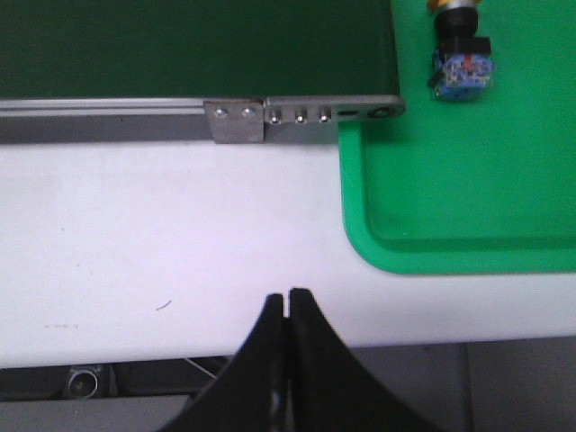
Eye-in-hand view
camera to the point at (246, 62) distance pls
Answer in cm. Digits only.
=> 24.9
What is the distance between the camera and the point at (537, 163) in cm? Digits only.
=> 31.8
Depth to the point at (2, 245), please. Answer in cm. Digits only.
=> 27.9
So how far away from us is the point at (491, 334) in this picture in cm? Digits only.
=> 28.7
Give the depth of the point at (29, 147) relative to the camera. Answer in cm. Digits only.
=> 29.3
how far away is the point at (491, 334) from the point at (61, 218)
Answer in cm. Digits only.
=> 28.7
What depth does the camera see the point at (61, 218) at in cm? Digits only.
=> 28.5
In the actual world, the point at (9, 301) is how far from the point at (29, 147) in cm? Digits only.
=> 10.0
